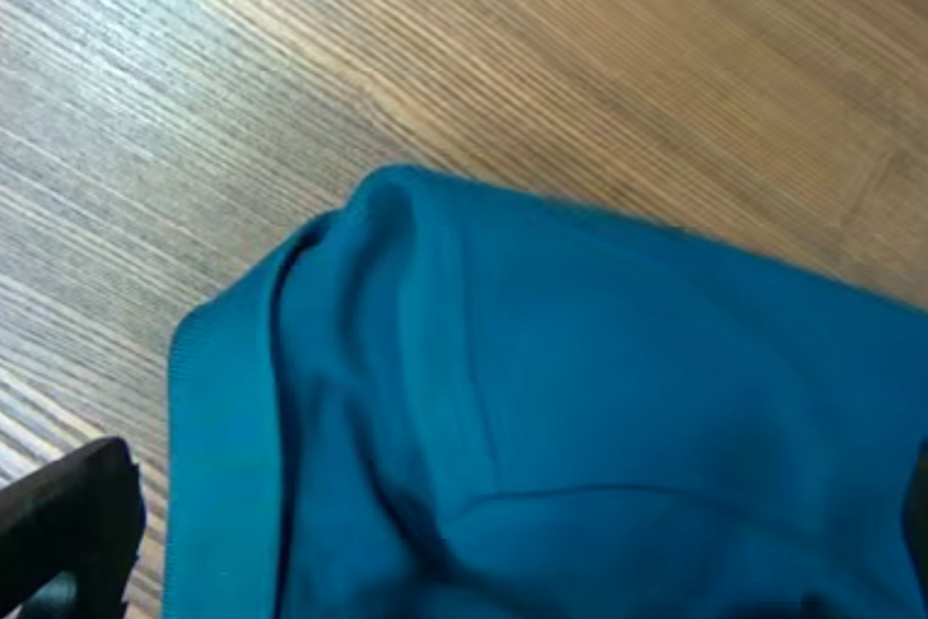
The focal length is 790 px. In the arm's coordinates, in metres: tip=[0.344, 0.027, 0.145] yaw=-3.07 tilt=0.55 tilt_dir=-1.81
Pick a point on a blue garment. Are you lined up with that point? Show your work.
Blue garment: at (546, 420)
Where the gripper would land: (436, 339)
Offset right in the picture ≈ 0.035 m
Offset up in the picture ≈ -0.026 m
Picture right, in the arm's axes = (cos(yaw), sin(yaw)) = (cos(-3.07), sin(-3.07)) = (-0.997, -0.072)
Picture up, in the arm's axes = (-sin(yaw), cos(yaw)) = (0.072, -0.997)
Move = offset right * picture right + offset up * picture up = 0.035 * (-0.997, -0.072) + (-0.026) * (0.072, -0.997) = (-0.037, 0.023) m
Goal = tip + move = (0.344, 0.027) + (-0.037, 0.023) = (0.307, 0.050) m
Distance to move = sqrt((-0.037)^2 + 0.023^2) = 0.044 m
Lined up (within 0.02 m)? 0.044 >= 0.02, so no
